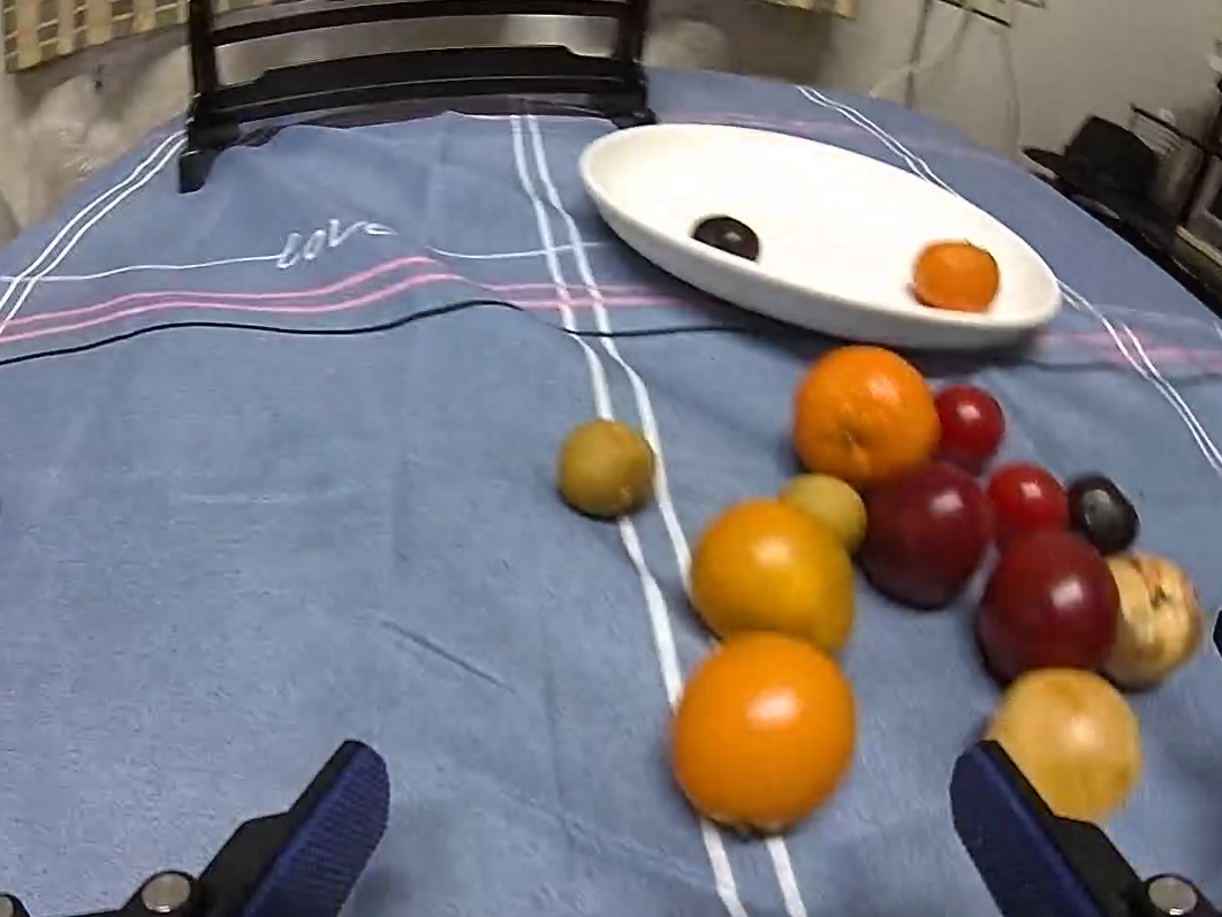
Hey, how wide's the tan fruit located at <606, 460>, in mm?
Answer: 26 millimetres
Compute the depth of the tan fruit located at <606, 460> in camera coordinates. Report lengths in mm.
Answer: 187 millimetres
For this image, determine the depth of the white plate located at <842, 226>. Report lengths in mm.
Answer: 376 millimetres
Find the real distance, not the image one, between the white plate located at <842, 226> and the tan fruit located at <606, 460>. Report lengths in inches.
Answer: 10.9 inches
